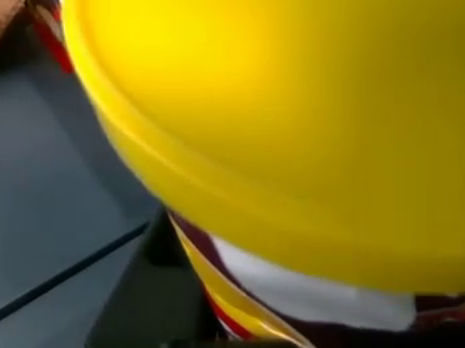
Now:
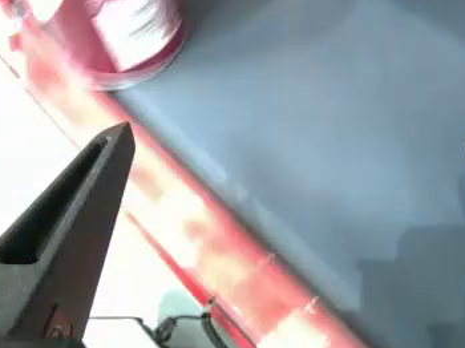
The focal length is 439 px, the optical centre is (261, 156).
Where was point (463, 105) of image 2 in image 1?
out of view
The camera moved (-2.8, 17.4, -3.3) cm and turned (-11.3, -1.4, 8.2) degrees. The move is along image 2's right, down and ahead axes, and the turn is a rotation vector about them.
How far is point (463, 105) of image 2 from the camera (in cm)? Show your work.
Match in image 1: out of view, so can't triangulate
Depth by eye ≈ 20.2 cm
